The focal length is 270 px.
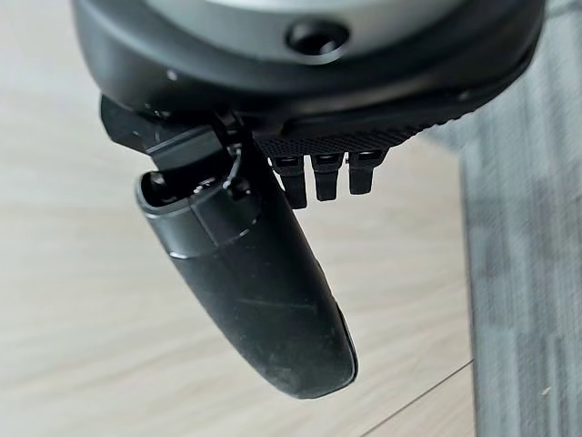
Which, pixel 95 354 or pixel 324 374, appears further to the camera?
pixel 95 354

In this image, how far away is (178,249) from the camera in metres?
0.064

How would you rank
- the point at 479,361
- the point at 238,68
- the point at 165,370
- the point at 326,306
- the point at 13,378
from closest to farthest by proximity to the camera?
the point at 238,68, the point at 326,306, the point at 13,378, the point at 165,370, the point at 479,361

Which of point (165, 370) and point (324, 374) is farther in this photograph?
point (165, 370)

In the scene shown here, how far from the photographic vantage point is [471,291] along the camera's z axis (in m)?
0.674

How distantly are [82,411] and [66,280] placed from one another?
0.114 m

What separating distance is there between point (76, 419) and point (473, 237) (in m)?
0.788

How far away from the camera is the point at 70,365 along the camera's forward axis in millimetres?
231

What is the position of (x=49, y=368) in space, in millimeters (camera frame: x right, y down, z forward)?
(-197, 116, 223)

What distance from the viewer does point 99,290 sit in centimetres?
24.8

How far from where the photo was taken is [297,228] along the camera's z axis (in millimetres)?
77

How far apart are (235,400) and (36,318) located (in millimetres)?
212

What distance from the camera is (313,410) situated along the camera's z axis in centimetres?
38.2

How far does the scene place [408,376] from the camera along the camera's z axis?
1.716 feet

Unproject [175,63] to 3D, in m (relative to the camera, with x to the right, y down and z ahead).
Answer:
(-0.019, -0.026, 0.044)

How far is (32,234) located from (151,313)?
0.388 feet

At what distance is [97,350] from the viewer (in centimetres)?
24.4

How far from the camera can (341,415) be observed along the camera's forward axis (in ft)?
1.361

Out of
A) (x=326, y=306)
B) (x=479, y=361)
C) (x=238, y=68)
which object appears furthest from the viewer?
(x=479, y=361)

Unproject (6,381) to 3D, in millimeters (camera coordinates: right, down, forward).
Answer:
(-220, 119, 207)

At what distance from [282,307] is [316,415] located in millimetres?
392

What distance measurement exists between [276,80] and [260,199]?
0.085 feet

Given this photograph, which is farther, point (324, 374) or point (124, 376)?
point (124, 376)
